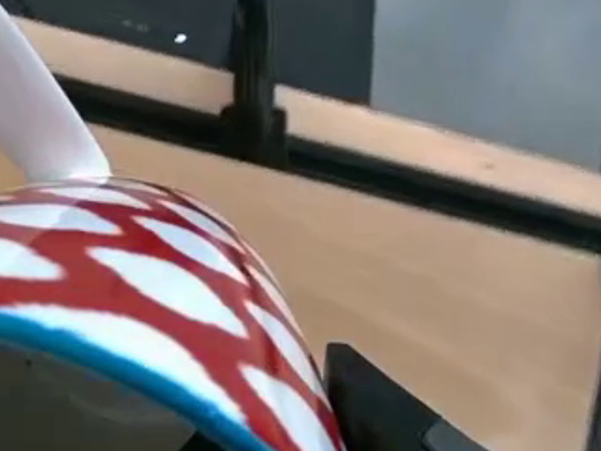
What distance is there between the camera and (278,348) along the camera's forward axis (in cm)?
8.0

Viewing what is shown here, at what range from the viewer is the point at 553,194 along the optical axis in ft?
0.84

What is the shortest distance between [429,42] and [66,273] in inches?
48.56

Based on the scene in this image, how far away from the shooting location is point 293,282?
203 mm

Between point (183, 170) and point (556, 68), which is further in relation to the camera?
point (556, 68)

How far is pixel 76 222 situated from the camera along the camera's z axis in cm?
8.2

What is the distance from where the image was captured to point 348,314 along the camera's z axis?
0.669ft

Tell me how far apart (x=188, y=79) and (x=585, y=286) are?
6.46 inches

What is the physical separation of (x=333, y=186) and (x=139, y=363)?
16.0 centimetres

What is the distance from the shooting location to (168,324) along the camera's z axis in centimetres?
6.5

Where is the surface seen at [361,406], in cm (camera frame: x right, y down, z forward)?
(0.8, 2.4, 8.0)

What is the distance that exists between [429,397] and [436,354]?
15 mm

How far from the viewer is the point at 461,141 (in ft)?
0.88

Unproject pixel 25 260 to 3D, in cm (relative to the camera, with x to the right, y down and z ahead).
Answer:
(-3.0, 0.4, 6.5)

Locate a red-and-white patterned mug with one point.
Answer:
(12, 403)

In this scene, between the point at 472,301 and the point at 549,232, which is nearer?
the point at 472,301

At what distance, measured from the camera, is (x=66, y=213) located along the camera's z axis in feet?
0.28

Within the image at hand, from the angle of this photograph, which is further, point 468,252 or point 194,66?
point 194,66
